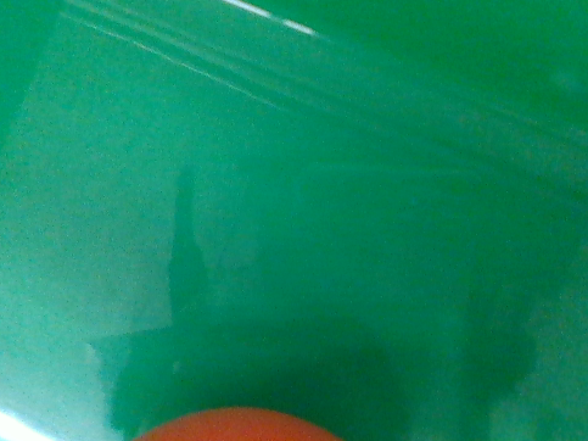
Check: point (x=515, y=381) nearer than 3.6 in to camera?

No.

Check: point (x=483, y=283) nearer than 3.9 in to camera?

No.

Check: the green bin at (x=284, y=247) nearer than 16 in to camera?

Yes.

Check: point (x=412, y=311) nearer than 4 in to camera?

No.

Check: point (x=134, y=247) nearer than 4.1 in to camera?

No.

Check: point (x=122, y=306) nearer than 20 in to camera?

Yes.

